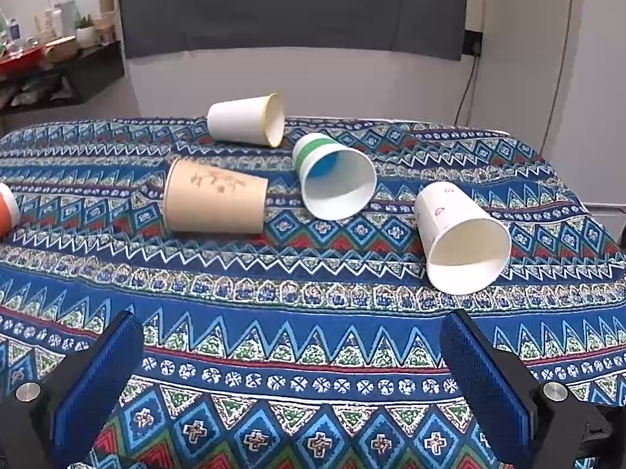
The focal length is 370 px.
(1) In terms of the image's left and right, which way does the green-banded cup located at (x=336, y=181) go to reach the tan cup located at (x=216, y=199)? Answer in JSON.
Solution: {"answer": "left"}
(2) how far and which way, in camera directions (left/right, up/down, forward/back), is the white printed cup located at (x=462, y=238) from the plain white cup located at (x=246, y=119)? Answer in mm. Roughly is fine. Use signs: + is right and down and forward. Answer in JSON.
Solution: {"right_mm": 204, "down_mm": 143, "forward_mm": -176}
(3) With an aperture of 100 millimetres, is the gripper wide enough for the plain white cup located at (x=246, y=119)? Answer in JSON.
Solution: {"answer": true}
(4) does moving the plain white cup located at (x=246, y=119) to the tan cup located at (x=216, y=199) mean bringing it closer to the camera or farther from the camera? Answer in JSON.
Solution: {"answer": "closer"}
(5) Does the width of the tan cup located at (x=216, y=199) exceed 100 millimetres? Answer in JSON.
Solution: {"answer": false}
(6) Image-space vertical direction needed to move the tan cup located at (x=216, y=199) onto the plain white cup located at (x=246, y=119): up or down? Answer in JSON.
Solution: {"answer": "up"}
